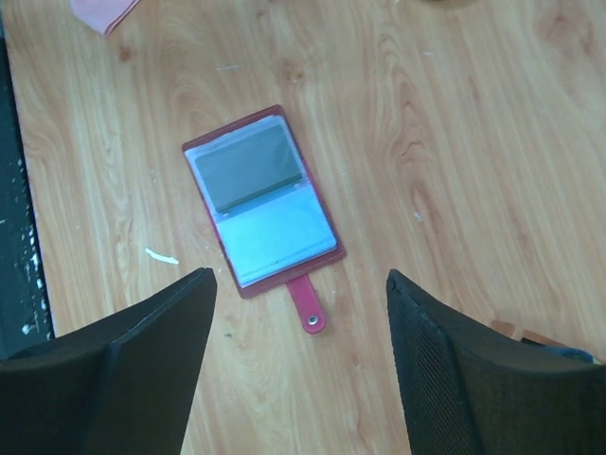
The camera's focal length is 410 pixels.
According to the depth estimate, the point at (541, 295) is 36.7 cm from the camera.
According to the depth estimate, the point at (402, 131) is 39.1 cm from the camera.
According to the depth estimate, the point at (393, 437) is 35.5 cm from the camera.
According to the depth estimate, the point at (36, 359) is 6.8 cm from the camera.
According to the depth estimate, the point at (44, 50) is 41.4 cm from the camera.
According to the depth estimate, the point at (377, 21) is 40.7 cm from the camera.
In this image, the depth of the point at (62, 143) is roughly 40.0 cm.
